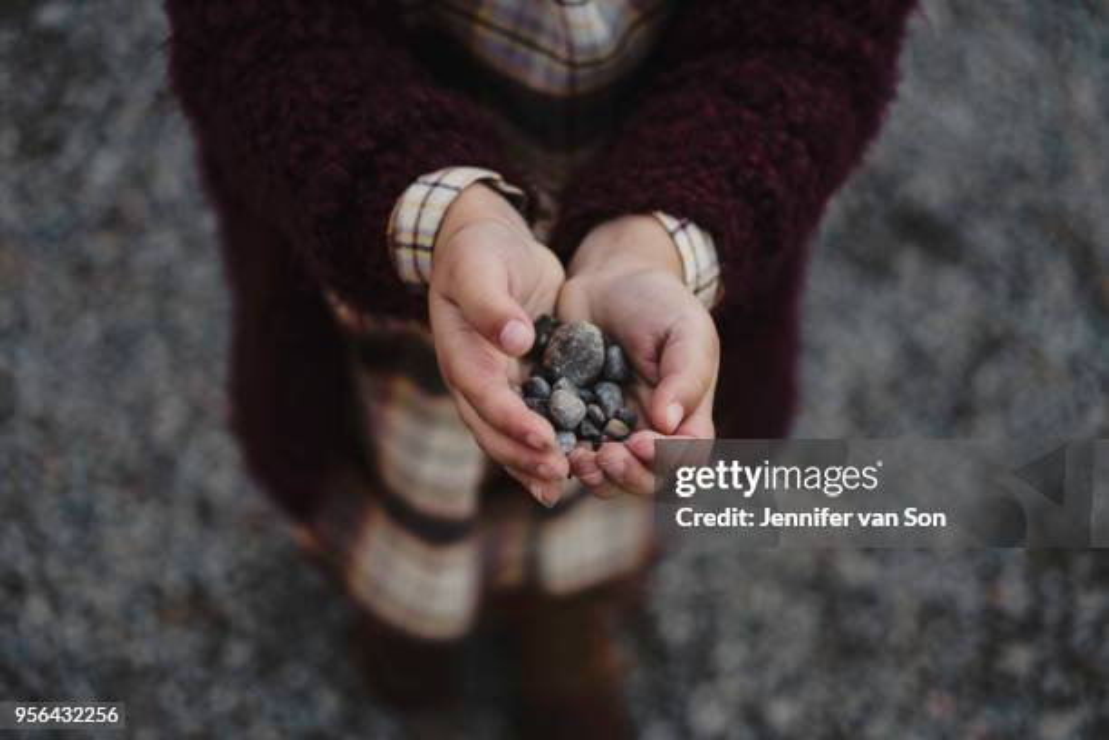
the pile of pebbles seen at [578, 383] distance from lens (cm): 59.9
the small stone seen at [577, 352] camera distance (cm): 59.8
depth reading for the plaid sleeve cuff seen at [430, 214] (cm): 59.8
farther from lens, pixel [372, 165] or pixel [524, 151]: pixel [524, 151]
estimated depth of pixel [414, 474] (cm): 79.4
